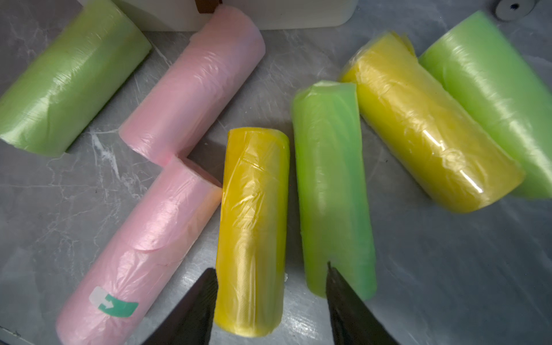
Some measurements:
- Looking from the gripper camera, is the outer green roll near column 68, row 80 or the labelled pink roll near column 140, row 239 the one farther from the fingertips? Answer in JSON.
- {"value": "outer green roll"}
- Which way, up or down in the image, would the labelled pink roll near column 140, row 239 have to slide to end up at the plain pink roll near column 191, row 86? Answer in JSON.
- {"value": "up"}
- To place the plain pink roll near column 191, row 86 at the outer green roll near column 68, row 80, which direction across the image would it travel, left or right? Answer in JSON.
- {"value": "left"}
